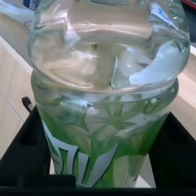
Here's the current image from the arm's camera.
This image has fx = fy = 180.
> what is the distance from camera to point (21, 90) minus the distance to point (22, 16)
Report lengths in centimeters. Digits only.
-7.1
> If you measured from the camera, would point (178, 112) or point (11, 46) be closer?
point (11, 46)
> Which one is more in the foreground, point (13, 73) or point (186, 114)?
point (13, 73)
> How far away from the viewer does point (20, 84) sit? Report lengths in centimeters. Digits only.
39.9
